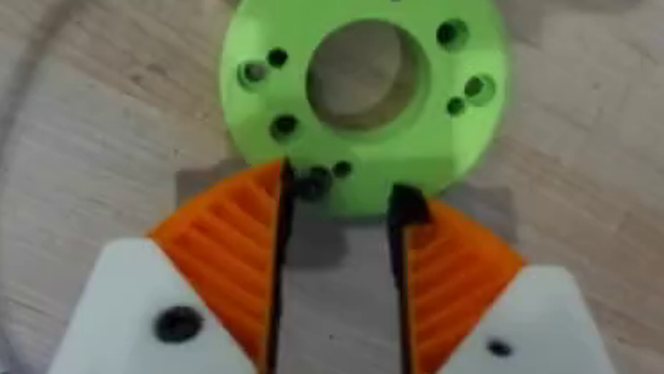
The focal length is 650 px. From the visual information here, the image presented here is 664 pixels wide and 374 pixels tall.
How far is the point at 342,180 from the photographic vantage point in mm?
198

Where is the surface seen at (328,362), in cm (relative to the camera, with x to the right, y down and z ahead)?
(-0.1, 6.4, 24.1)

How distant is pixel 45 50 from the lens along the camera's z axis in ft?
0.66

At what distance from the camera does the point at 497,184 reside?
228mm

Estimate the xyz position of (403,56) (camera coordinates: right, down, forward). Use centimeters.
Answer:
(2.3, -4.2, 20.7)

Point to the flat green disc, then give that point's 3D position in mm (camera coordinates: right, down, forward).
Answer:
[285, 29], at (-13, -45, 186)

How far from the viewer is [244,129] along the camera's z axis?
0.19 meters

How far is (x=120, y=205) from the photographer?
217 millimetres

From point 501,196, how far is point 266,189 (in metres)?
0.09

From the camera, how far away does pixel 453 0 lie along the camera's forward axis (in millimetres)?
187

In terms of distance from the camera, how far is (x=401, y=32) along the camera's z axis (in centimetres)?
20.7

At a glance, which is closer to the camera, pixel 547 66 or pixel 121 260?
pixel 121 260

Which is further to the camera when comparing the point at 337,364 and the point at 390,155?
the point at 337,364

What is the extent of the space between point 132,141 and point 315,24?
2.87 inches

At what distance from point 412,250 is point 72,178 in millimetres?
116

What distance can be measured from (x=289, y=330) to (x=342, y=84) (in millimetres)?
91

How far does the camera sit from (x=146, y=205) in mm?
218

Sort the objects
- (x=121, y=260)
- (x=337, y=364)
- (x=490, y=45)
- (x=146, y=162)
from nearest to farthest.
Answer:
(x=121, y=260), (x=490, y=45), (x=146, y=162), (x=337, y=364)
